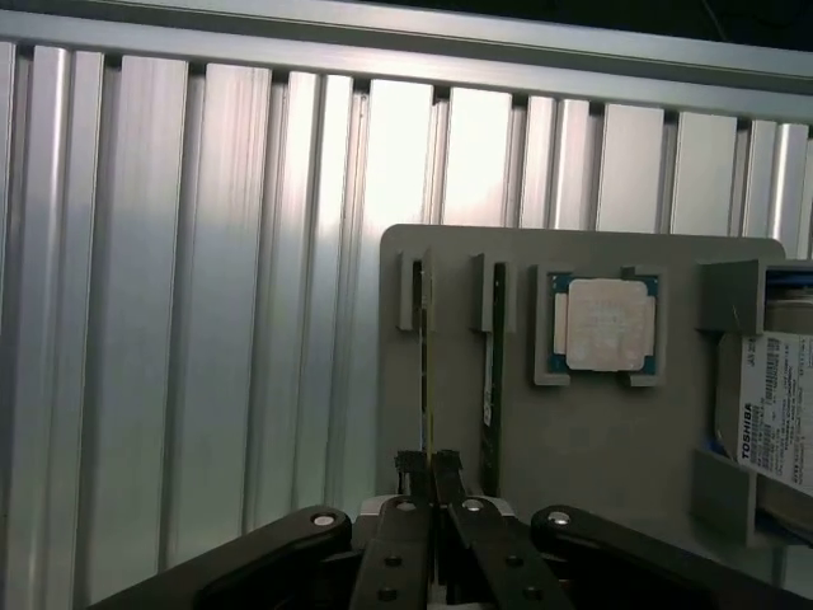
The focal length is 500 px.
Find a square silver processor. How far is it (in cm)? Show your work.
Pixel: (605, 317)
Edge pixels: (555, 324), (653, 324)
Apparent size = 653 - 555 = 98 px
True size ≈ 4.8 cm
Depth = focal length · true size / apparent size = 500 · 4.8 / 98 = 24.5 cm
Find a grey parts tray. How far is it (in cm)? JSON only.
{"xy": [605, 445], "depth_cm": 24.8}
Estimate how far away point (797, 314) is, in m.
0.200
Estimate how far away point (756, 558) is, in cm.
25.7
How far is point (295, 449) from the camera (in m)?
0.246
